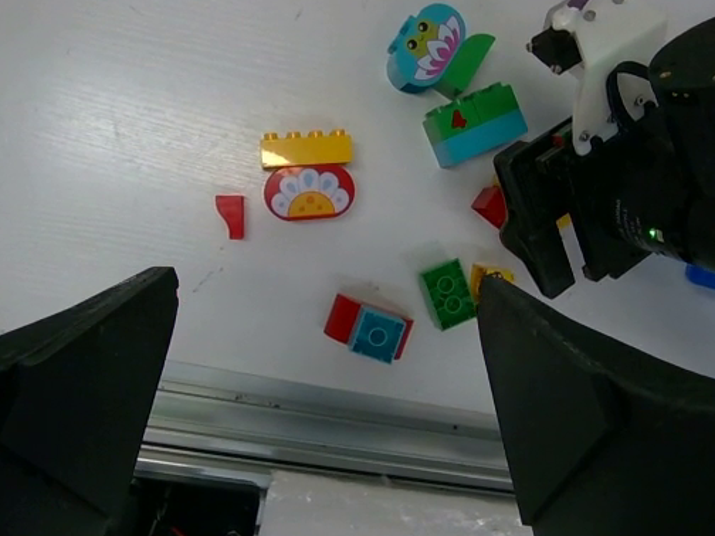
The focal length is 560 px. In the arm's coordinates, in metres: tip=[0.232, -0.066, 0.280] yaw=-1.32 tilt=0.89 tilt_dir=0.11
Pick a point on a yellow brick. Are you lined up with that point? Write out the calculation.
Yellow brick: at (312, 149)
Going straight down, the gripper lands at: (280, 242)
Gap right in the picture ≈ 0.021 m
Gap up in the picture ≈ 0.066 m
Picture right, in the arm's axes = (cos(yaw), sin(yaw)) = (cos(-1.32), sin(-1.32)) = (0.248, -0.969)
Picture up, in the arm's axes = (-sin(yaw), cos(yaw)) = (0.969, 0.248)
Move = gap right · picture right + gap up · picture up = 0.021 · (0.248, -0.969) + 0.066 · (0.969, 0.248) = (0.069, -0.004) m
Goal = tip + move = (0.232, -0.066) + (0.069, -0.004) = (0.301, -0.070) m
Length of the move = √(0.069² + (-0.004)²) = 0.069 m
Lined up (within 0.02 m)? 0.069 ≥ 0.02, so no
